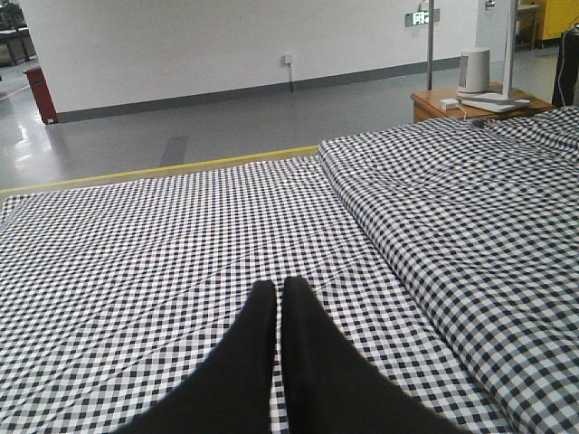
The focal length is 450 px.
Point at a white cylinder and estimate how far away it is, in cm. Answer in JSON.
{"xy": [475, 59], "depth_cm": 186.4}
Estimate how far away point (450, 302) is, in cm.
69.5
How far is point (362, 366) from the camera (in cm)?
7.5
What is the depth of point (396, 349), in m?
0.702
